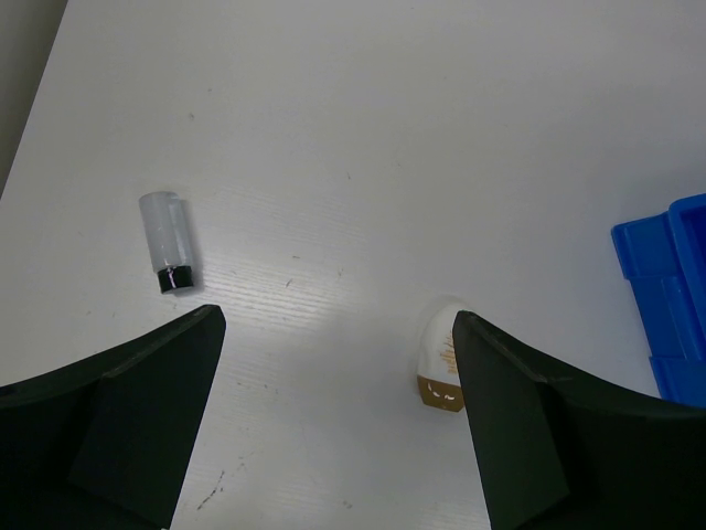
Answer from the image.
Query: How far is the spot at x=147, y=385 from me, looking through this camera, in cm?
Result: 9.6 cm
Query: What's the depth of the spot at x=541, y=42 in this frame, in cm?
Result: 46.4 cm
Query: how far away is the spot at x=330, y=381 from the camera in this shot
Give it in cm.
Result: 40.7 cm
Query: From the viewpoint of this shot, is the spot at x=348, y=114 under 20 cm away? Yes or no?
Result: No
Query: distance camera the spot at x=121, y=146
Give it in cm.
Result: 42.4 cm
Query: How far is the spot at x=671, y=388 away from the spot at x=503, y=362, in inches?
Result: 16.4 in
